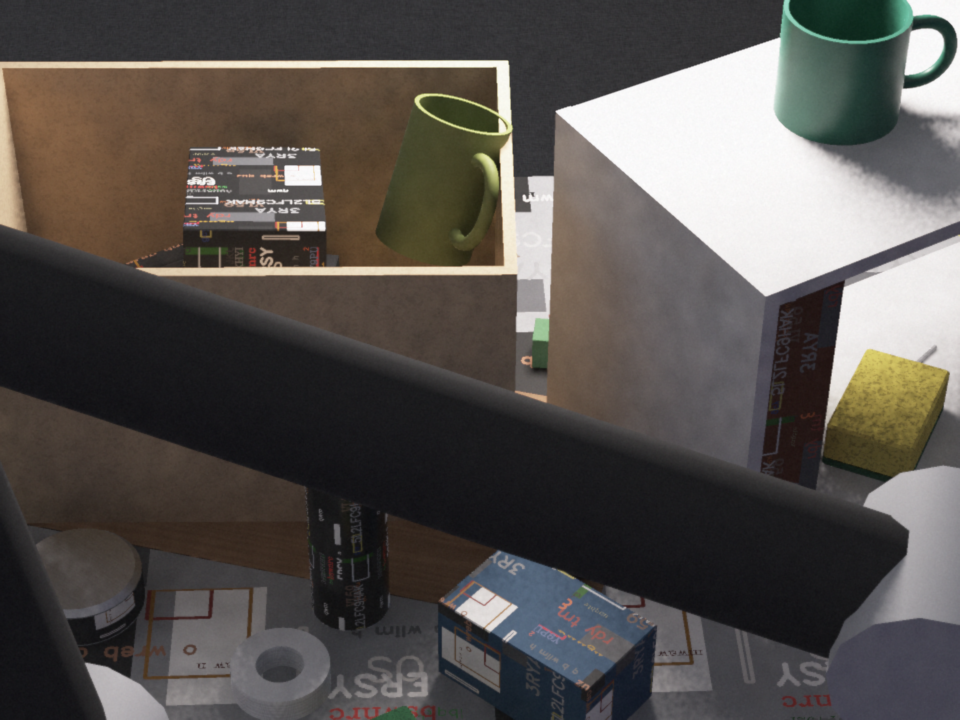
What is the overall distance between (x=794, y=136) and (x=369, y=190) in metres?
0.37

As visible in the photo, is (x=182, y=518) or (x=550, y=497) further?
(x=182, y=518)

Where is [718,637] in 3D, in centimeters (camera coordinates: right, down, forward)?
(16.1, 18.7, 148.7)

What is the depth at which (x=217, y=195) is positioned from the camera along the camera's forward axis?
60.18 inches

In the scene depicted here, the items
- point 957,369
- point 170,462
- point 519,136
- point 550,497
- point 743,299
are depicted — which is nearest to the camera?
point 550,497

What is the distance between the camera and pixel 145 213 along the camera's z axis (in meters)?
1.71

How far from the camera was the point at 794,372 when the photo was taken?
1498 millimetres

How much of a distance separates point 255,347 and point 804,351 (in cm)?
59.2

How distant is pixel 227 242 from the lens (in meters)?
1.47

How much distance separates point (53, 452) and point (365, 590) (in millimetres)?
245

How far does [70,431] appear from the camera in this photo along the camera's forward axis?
1513 millimetres

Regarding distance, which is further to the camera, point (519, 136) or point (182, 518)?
point (519, 136)

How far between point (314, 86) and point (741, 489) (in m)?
0.73

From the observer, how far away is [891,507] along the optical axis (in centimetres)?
101.5

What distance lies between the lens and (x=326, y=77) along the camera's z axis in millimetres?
1630

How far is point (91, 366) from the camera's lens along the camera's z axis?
0.99m

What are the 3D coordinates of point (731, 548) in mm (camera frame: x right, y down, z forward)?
(111, 84, 979)

